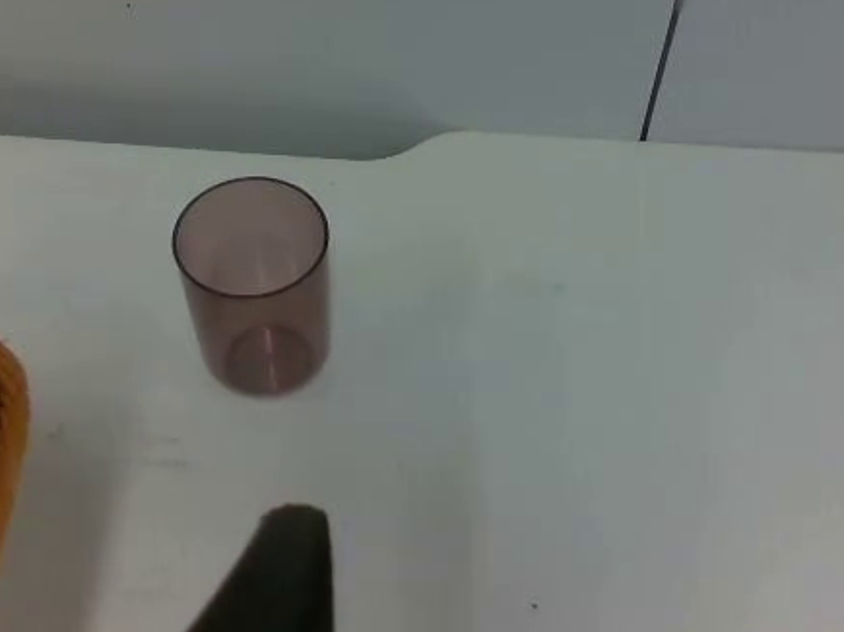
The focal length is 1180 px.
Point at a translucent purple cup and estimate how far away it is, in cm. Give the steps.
Pixel: (251, 241)
Edges: (251, 177), (251, 392)
Size in the image = 392 - 177 = 215 px
True size ≈ 10.6 cm
Distance from the camera = focal length × true size / size in the image = 1180 × 10.6 / 215 = 58.2 cm
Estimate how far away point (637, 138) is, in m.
0.702
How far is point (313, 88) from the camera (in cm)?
68.8
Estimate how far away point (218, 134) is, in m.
0.728
